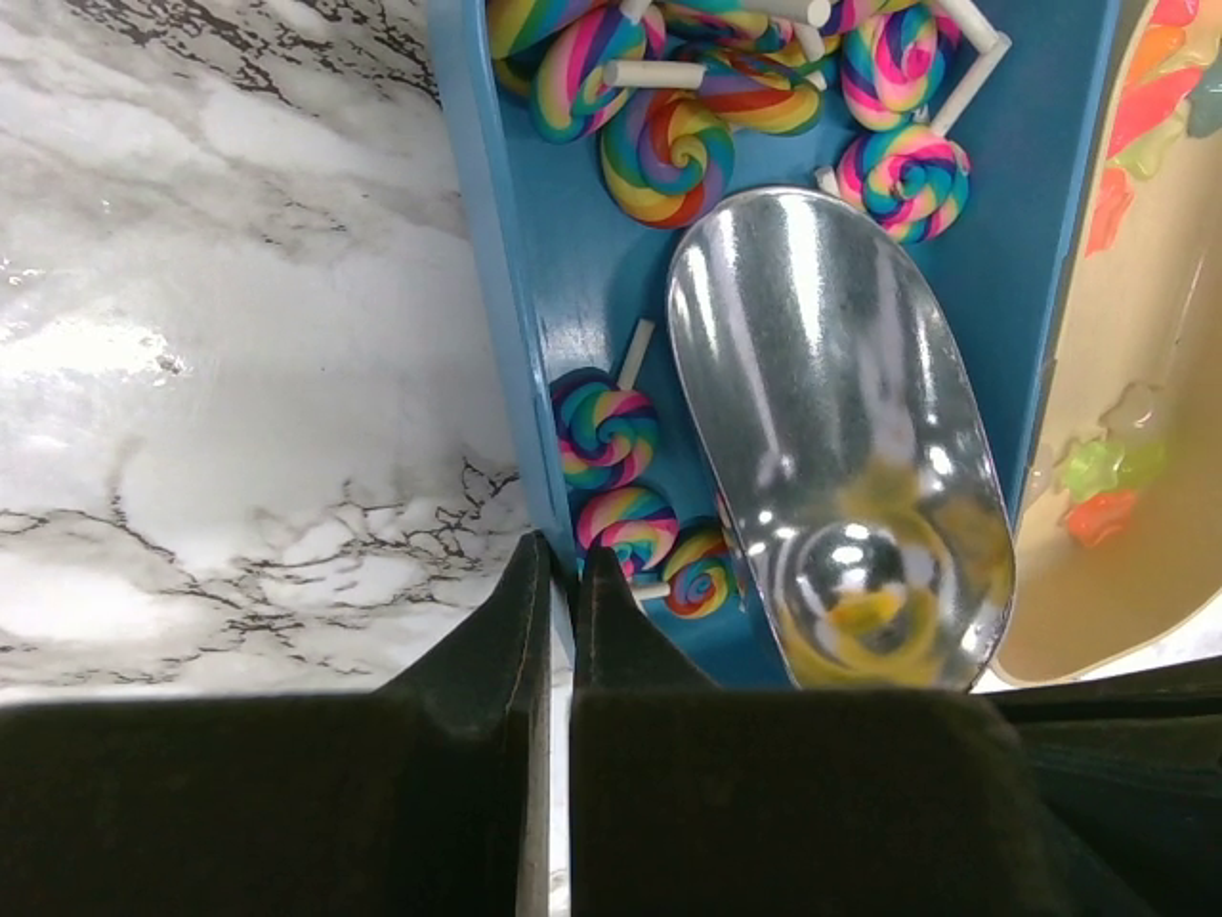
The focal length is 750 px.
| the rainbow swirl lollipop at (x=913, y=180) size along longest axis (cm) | 3 |
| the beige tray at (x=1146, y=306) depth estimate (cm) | 21 |
